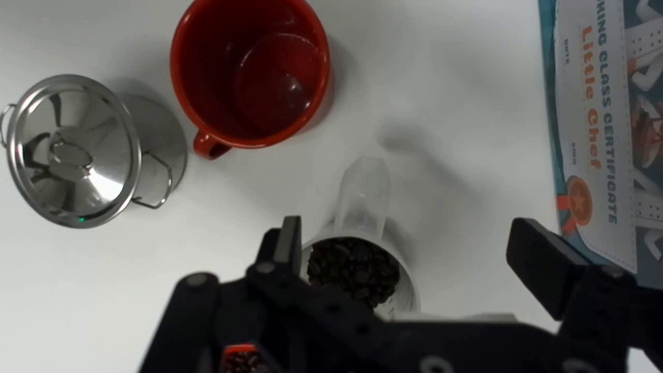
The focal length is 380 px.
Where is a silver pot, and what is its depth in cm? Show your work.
Position in the image: (95, 143)
Endpoints: (73, 75), (114, 216)
Size in pixels = sqrt((114 - 73)**2 + (216 - 75)**2) = 147 px
Physical size ~ 9.4 cm
Depth = focal length * physical size / size in pixels = 380 * 9.4 / 147 = 24.3 cm
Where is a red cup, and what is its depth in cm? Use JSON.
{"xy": [251, 71], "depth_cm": 29.4}
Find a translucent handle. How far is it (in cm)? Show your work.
Position in the image: (362, 205)
Endpoints: (339, 192), (388, 199)
Size in pixels = sqrt((388 - 339)**2 + (199 - 192)**2) = 49 px
Physical size ~ 3.9 cm
Depth = focal length * physical size / size in pixels = 380 * 3.9 / 49 = 30.2 cm
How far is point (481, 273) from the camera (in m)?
0.30
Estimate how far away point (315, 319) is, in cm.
8.8
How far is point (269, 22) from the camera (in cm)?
26.1
